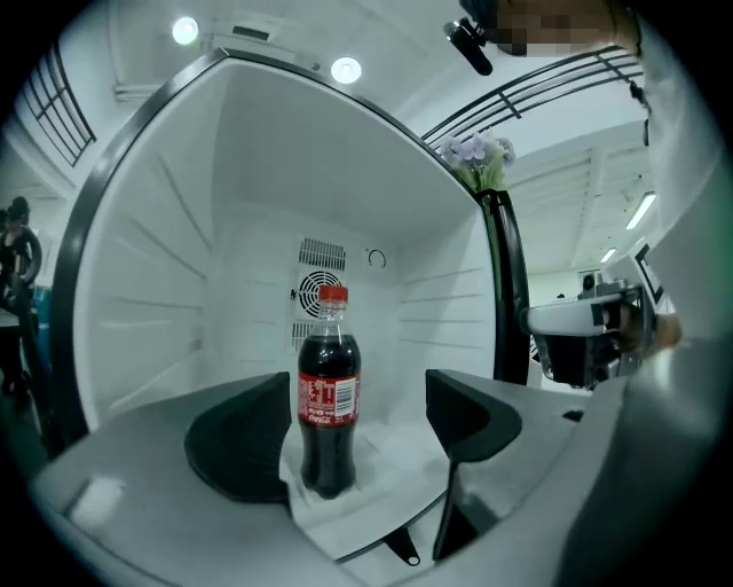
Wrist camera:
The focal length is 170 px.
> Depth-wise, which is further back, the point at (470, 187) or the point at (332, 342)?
For the point at (470, 187) versus the point at (332, 342), the deeper object is the point at (470, 187).
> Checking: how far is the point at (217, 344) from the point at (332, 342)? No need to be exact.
The Euclidean distance from the point at (217, 344) to the point at (332, 342) measures 196 millimeters.
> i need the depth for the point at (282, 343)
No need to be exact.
The camera depth at the point at (282, 343) is 256 millimeters.
